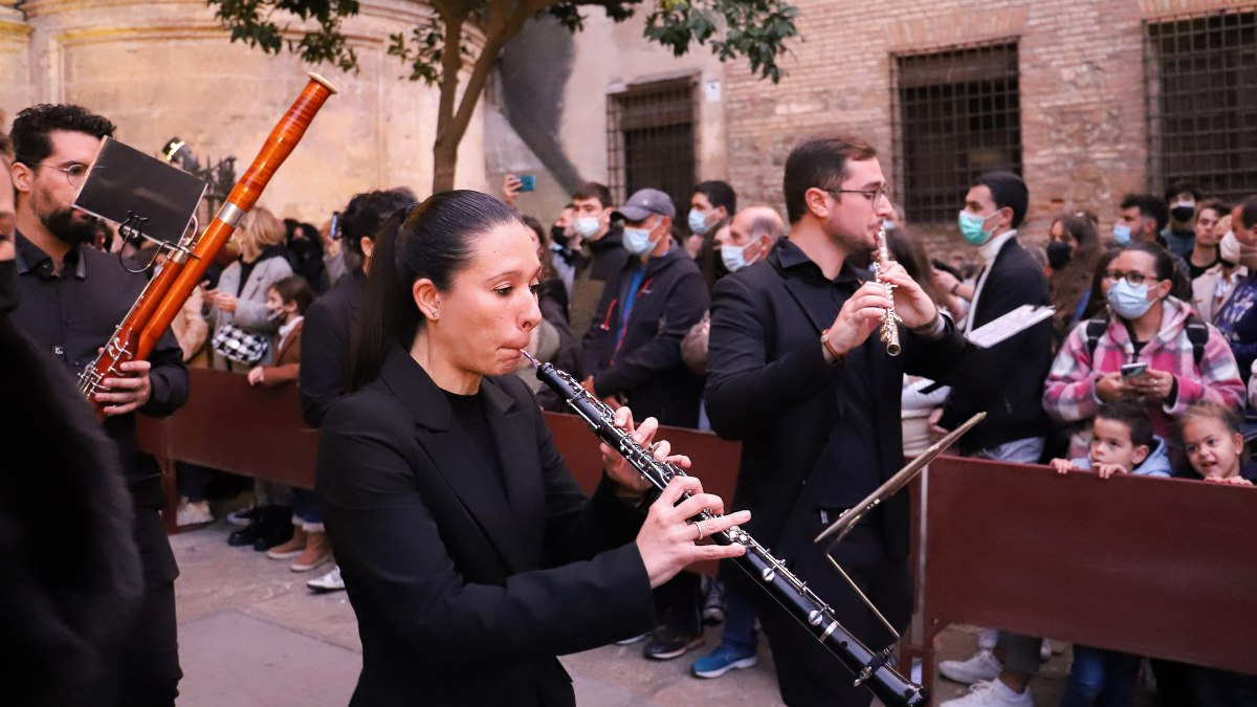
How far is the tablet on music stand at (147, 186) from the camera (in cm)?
334.8
